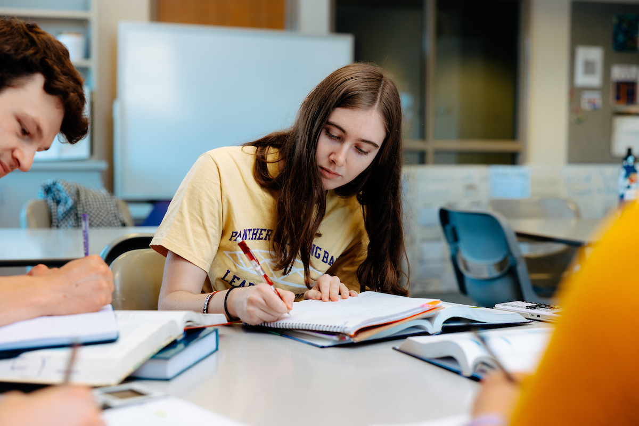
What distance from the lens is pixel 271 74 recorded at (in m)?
3.98

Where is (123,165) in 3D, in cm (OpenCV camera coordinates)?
(-141, -34, 377)

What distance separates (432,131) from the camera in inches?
184

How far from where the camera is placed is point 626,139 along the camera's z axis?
16.0 feet

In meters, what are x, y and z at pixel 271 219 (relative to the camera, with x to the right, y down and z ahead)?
(-0.12, 0.02, 1.29)

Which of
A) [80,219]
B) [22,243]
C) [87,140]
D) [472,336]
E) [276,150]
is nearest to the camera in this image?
[472,336]

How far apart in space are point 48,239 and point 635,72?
5.03 metres

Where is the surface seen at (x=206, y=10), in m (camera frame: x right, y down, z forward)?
(-0.90, -1.62, 4.20)

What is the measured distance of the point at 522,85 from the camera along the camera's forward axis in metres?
4.73

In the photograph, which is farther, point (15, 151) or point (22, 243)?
point (22, 243)

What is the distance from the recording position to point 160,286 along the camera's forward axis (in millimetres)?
1307

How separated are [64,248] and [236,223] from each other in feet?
3.23

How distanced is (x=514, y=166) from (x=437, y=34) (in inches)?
53.5

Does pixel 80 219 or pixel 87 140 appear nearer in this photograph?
pixel 80 219

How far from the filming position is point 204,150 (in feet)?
13.0

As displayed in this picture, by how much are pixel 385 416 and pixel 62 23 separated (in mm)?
3944

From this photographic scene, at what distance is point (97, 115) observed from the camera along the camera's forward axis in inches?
153

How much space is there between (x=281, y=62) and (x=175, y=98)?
0.84m

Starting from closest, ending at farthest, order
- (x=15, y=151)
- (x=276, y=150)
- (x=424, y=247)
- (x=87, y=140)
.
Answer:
(x=15, y=151) → (x=276, y=150) → (x=87, y=140) → (x=424, y=247)

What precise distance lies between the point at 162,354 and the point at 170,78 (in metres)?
3.49

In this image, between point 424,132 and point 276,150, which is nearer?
point 276,150

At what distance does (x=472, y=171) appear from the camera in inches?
182

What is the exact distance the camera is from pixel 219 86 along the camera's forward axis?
3.91 m
